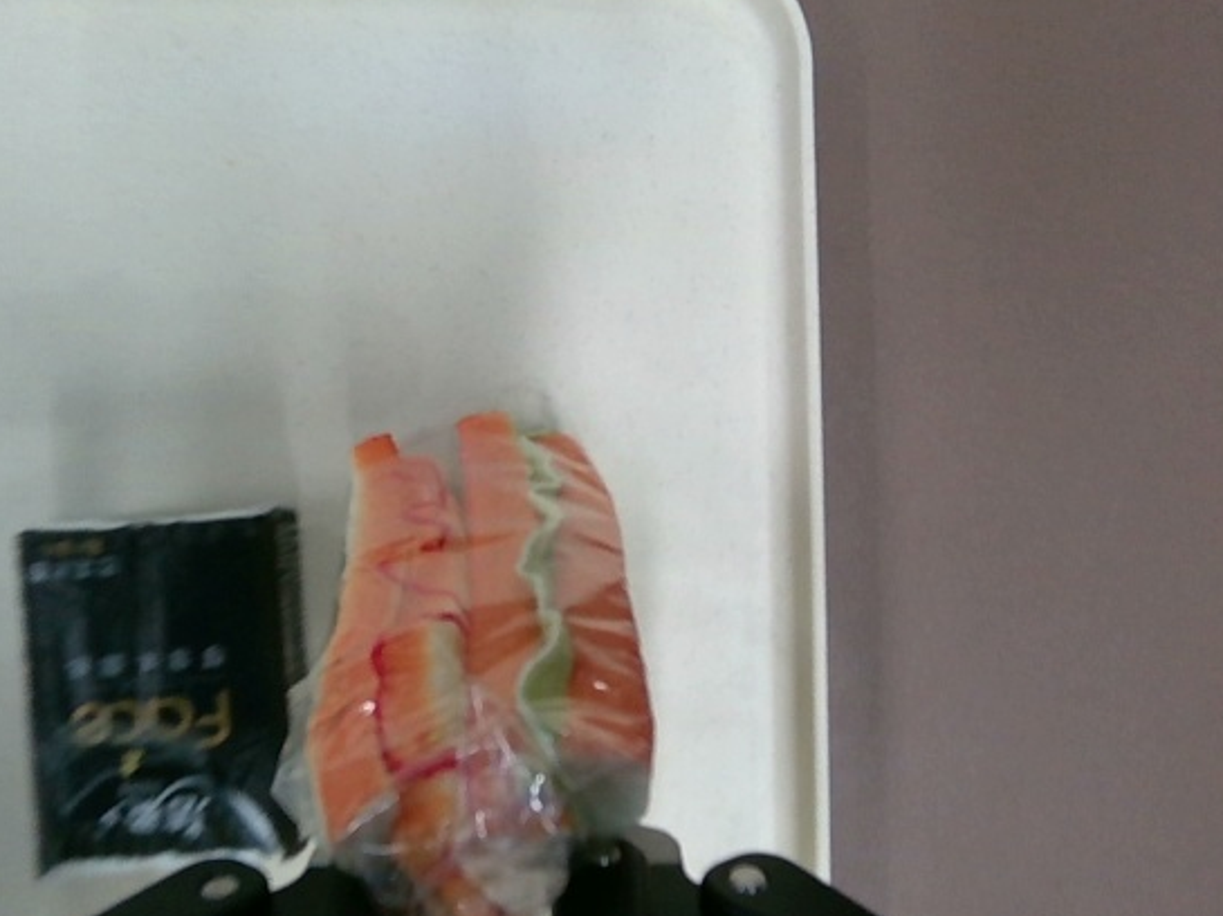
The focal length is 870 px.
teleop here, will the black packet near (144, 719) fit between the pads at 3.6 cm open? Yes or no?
no
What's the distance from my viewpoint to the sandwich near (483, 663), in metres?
0.120 m
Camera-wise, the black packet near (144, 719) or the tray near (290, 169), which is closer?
the black packet
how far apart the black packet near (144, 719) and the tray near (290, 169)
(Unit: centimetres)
13.0 cm
